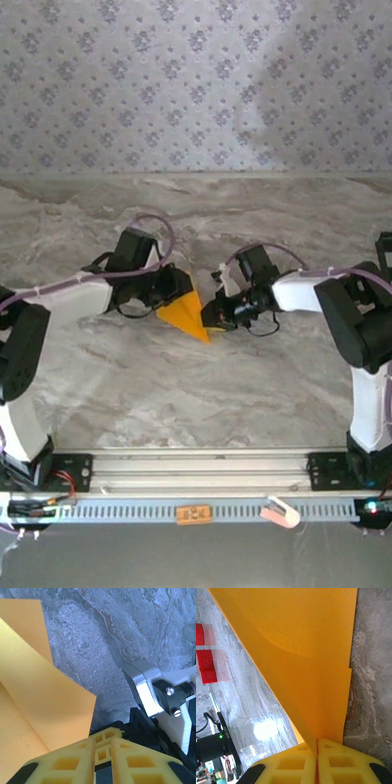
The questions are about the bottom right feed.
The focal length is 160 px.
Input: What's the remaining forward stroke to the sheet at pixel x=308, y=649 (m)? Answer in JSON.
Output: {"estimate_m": 0.011}
